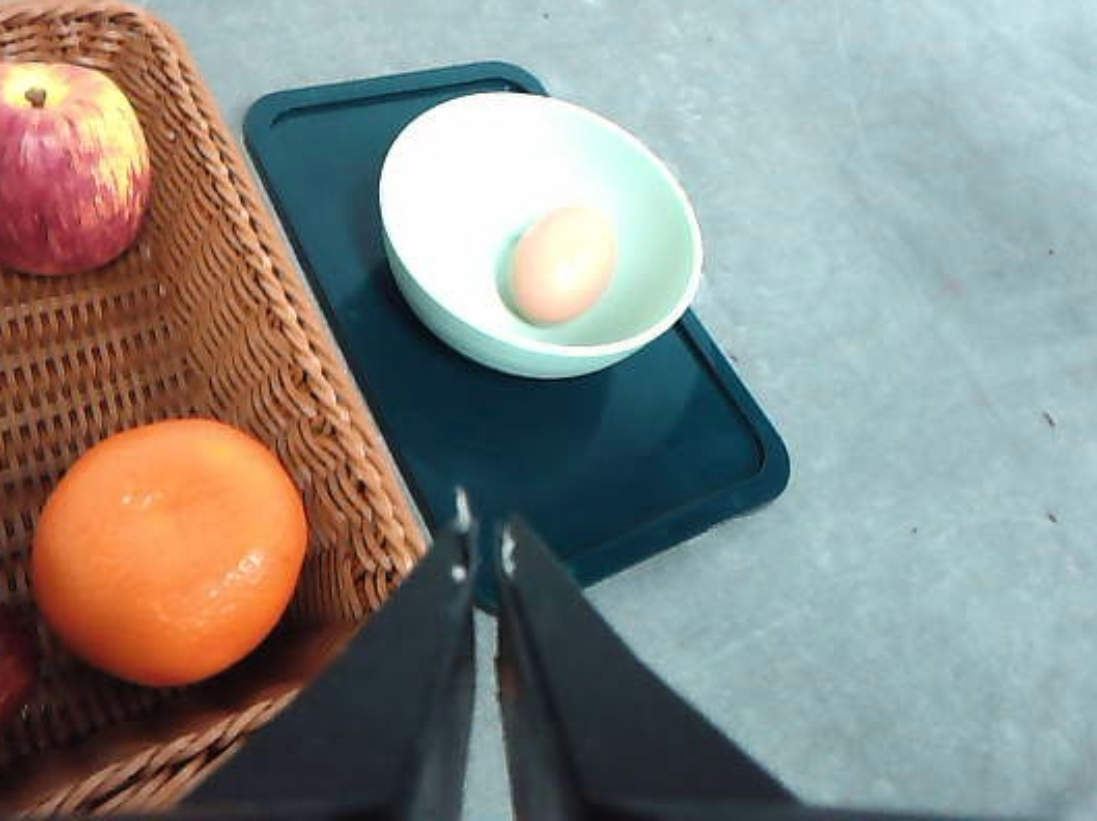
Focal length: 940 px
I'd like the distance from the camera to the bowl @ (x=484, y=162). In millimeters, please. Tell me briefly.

The estimated depth of the bowl @ (x=484, y=162) from the camera is 434 millimeters.

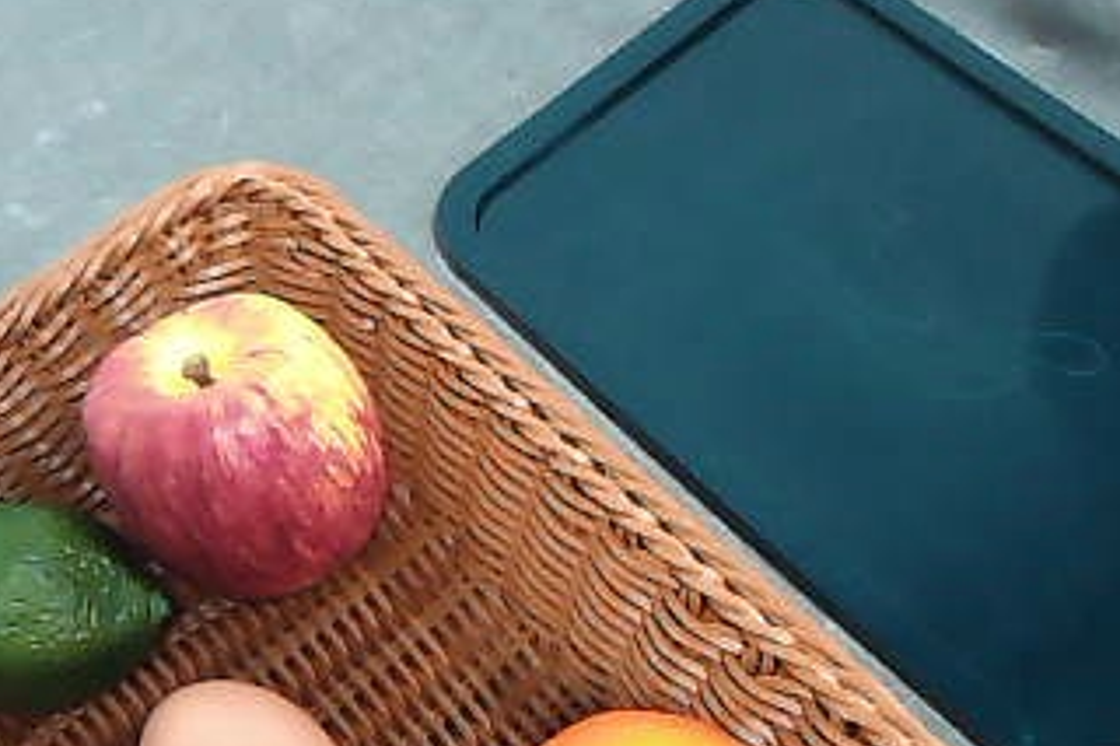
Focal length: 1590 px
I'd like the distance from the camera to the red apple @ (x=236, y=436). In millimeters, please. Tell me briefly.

The estimated depth of the red apple @ (x=236, y=436) from the camera is 373 millimeters.

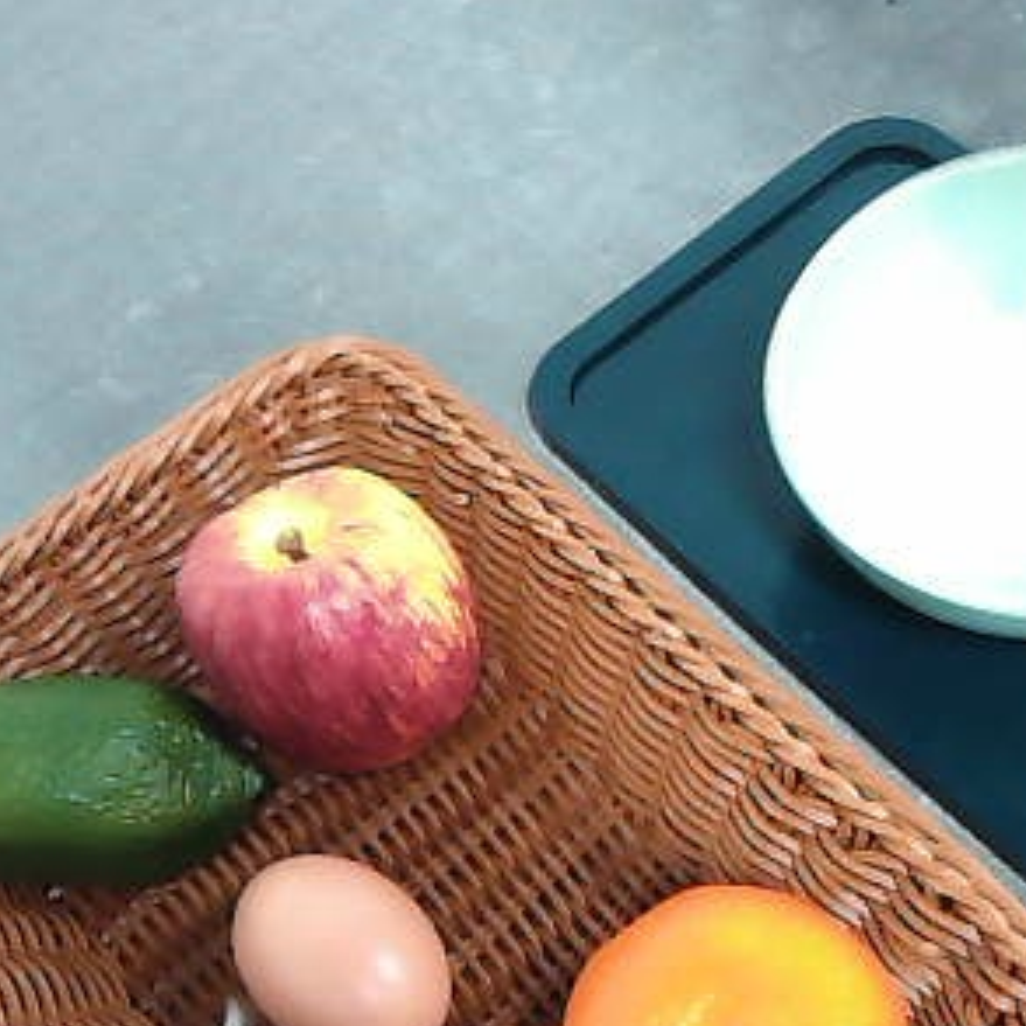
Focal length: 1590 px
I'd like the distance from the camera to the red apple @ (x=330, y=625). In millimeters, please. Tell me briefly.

The estimated depth of the red apple @ (x=330, y=625) from the camera is 373 millimeters.

